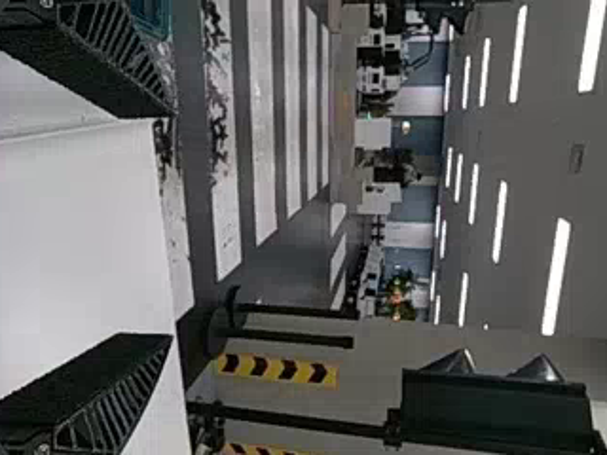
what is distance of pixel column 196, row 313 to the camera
~2415 mm
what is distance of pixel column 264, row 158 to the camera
~3464 mm
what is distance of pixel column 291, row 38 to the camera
~4032 mm
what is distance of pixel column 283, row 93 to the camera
~3892 mm
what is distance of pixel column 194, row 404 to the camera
~1832 mm
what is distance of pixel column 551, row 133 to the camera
~4273 mm
